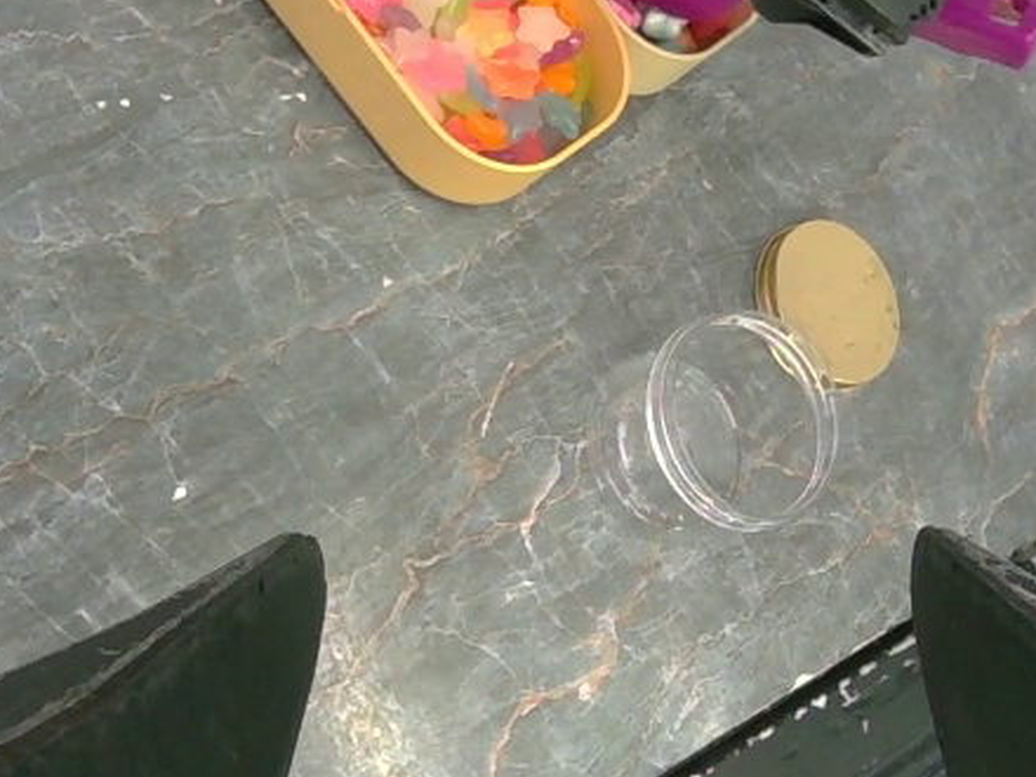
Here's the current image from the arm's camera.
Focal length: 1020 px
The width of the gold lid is 0.084 m.
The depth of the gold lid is 0.487 m.
